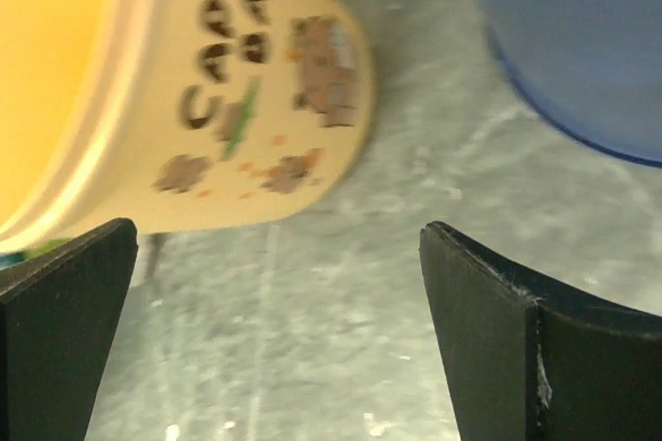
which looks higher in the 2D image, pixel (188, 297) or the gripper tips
the gripper tips

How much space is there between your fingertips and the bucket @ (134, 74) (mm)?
approx. 87 millimeters

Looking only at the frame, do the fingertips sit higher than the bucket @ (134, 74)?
no

